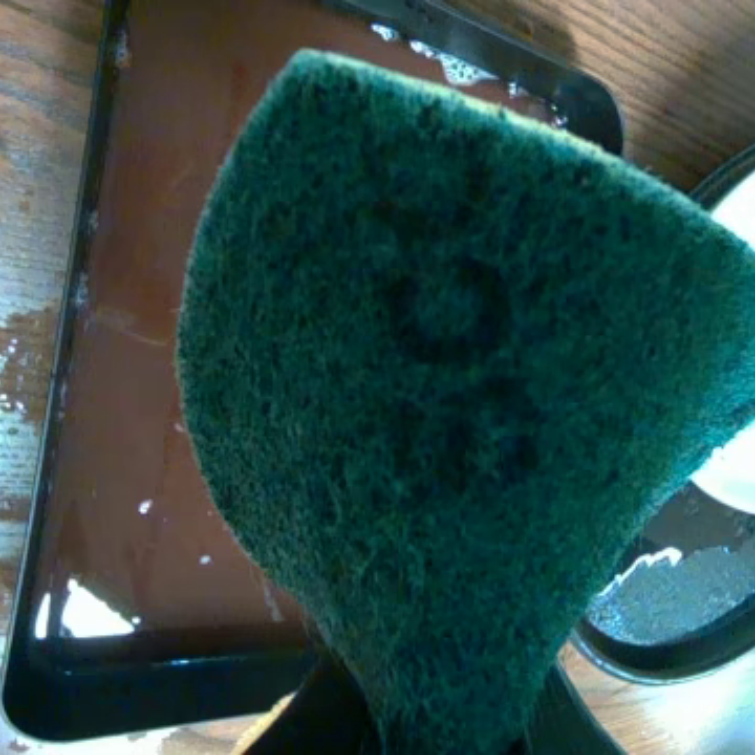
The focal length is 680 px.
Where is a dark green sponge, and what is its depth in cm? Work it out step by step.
Pixel: (489, 334)
Endpoints: (254, 557), (626, 164)
Size in the image = √((626 − 254)² + (557 − 164)²) = 541 px
Real size ≈ 5.5 cm
Distance from the camera = focal length × real size ÷ size in the image = 680 × 5.5 ÷ 541 = 6.9 cm
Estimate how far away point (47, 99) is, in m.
0.210
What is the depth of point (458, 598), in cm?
6.5
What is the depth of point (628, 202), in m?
0.062
